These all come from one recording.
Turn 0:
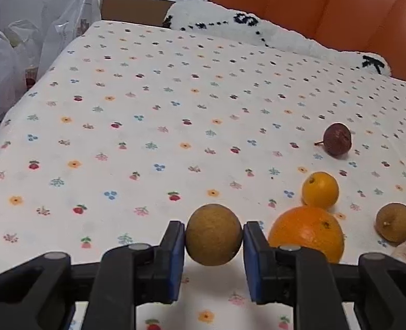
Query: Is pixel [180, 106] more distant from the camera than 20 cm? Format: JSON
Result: {"value": true}
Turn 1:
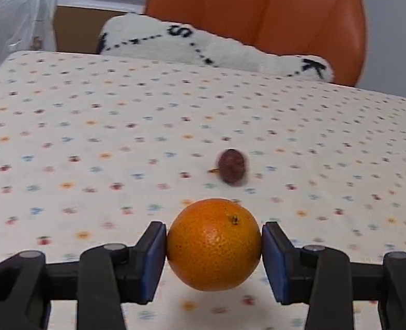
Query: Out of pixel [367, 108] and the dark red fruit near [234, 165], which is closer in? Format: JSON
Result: {"value": "dark red fruit near [234, 165]"}
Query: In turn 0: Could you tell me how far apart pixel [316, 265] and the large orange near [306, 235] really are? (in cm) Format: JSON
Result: {"value_cm": 9}
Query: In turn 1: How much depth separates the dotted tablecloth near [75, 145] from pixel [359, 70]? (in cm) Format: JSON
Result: {"value_cm": 38}
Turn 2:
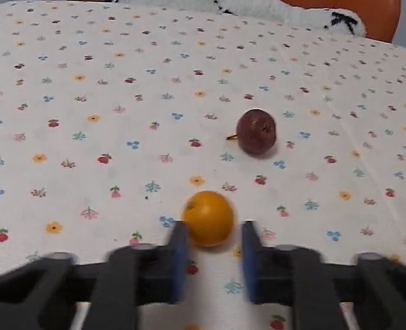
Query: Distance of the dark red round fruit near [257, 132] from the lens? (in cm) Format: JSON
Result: {"value_cm": 22}
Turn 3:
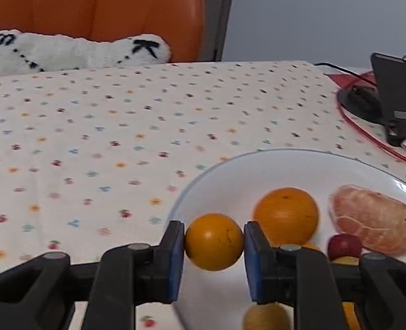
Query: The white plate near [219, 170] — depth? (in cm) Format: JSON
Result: {"value_cm": 25}
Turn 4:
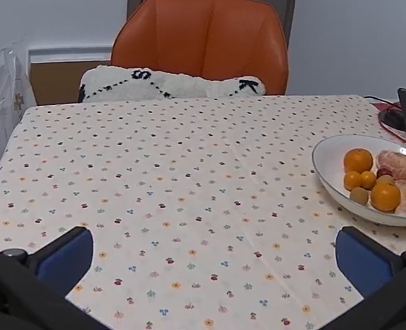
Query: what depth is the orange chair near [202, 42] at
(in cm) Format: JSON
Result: {"value_cm": 101}
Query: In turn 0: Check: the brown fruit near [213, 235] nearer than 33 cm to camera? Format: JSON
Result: {"value": true}
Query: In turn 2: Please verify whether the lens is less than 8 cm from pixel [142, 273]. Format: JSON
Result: {"value": false}
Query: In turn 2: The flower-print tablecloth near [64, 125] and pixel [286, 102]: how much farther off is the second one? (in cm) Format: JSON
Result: {"value_cm": 6}
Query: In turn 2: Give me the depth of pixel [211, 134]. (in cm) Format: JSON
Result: {"value_cm": 24}
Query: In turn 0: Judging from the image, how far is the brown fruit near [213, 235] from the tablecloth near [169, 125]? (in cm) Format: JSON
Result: {"value_cm": 15}
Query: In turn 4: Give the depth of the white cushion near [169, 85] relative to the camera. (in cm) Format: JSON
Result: {"value_cm": 93}
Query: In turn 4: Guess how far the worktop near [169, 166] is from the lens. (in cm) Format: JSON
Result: {"value_cm": 50}
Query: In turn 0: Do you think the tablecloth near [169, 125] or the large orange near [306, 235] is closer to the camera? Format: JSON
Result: {"value": "large orange"}
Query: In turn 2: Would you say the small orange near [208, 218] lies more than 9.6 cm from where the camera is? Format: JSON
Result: {"value": true}
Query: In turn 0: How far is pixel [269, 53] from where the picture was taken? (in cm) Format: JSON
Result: {"value_cm": 46}
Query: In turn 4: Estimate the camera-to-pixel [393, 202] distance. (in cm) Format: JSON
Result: {"value_cm": 43}
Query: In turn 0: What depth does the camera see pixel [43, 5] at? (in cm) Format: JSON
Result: {"value_cm": 128}
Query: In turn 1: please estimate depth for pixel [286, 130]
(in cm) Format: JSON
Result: {"value_cm": 39}
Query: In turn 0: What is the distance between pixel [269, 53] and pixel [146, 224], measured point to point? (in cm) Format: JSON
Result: {"value_cm": 33}
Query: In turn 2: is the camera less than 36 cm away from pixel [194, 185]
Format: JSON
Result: {"value": true}
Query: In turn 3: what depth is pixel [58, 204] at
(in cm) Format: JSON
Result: {"value_cm": 26}
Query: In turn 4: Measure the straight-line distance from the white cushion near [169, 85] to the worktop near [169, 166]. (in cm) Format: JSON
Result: {"value_cm": 47}
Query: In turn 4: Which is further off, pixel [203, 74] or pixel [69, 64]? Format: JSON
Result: {"value": "pixel [69, 64]"}
